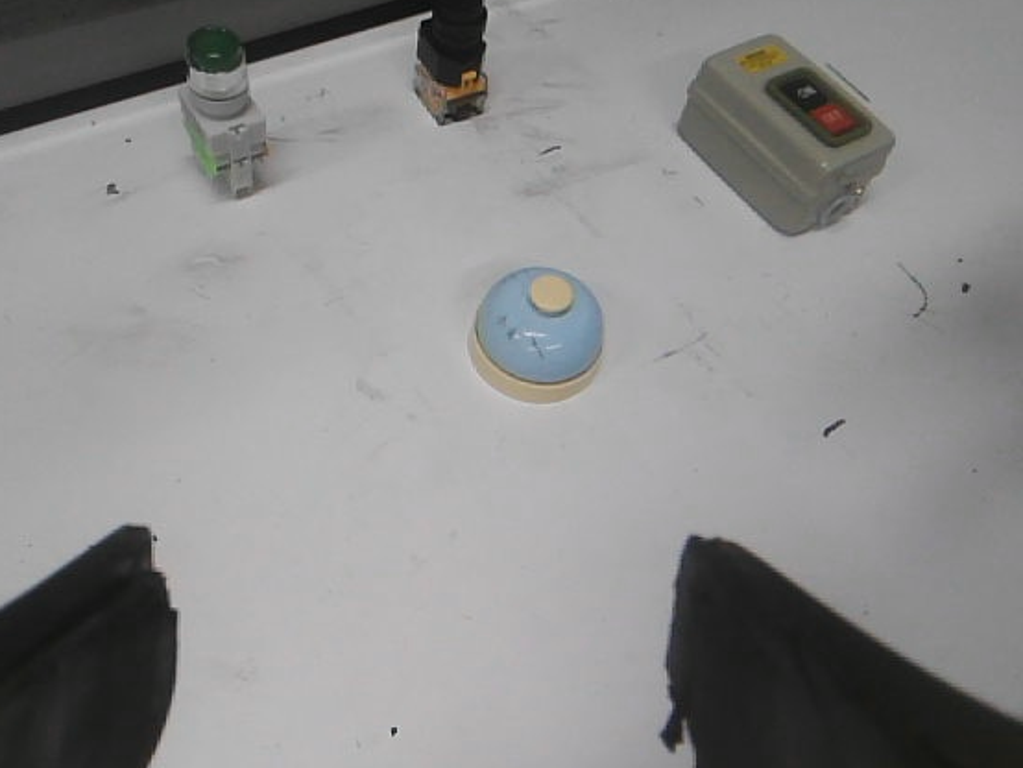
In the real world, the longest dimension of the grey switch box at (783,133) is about 11 cm.
